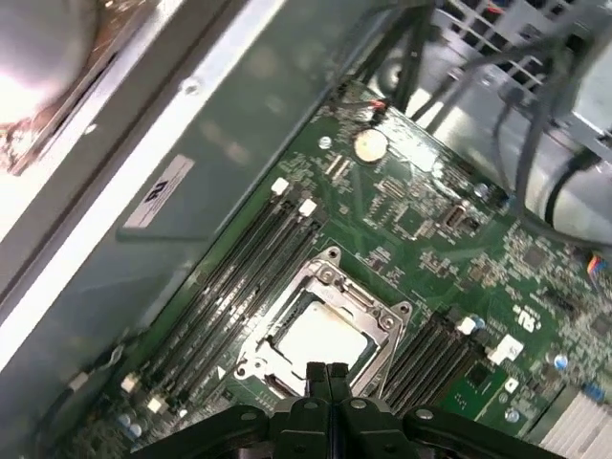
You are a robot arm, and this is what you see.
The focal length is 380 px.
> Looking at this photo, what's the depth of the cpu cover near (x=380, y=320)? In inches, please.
9.0 in
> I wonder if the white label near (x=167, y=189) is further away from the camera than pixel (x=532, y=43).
No
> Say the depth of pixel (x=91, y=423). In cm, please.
23.9 cm
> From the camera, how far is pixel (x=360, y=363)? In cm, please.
22.9 cm
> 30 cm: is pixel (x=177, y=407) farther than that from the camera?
No
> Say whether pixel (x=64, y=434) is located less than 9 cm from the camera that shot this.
No
